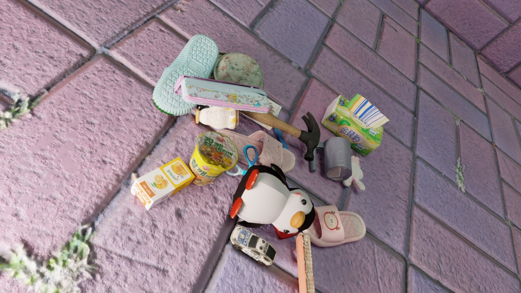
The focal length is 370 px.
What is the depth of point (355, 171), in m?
1.113
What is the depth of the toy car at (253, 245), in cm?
81.6
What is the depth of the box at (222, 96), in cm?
89.4
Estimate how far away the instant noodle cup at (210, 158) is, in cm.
83.3
